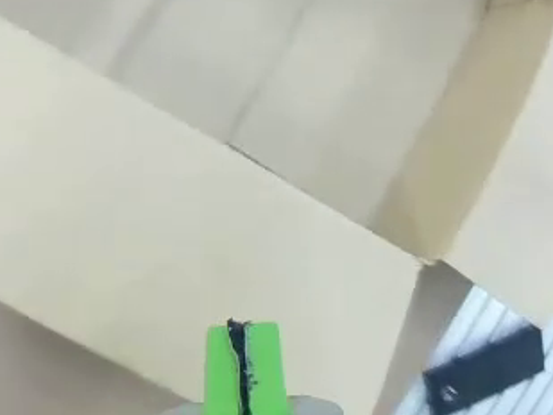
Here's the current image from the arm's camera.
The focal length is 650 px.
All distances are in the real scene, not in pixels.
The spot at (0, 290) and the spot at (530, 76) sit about 13.1 inches from each other.
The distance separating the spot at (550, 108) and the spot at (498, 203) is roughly 2.9 inches.
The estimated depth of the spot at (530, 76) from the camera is 15.3 inches.
